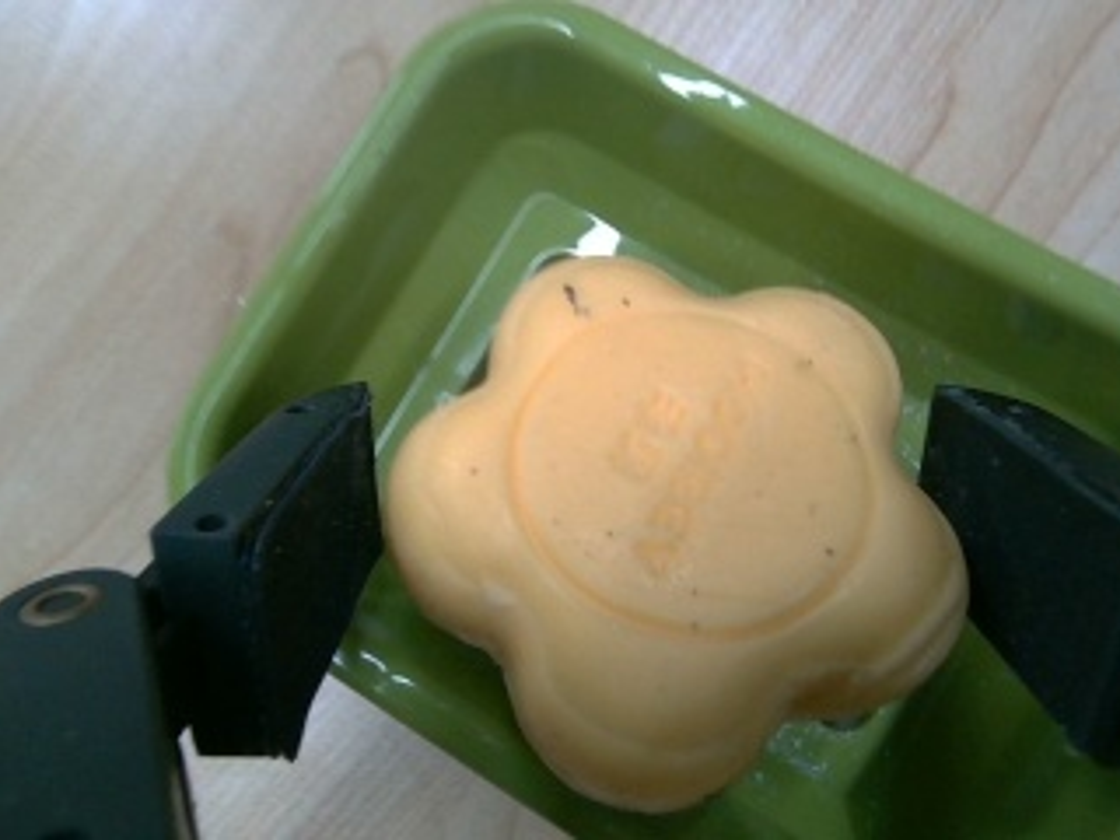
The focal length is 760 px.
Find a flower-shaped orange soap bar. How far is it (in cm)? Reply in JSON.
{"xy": [670, 533], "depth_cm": 6.7}
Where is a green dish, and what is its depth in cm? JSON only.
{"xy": [551, 145], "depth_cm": 11.4}
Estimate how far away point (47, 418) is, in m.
0.140
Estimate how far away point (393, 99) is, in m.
0.101
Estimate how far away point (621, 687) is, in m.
0.064
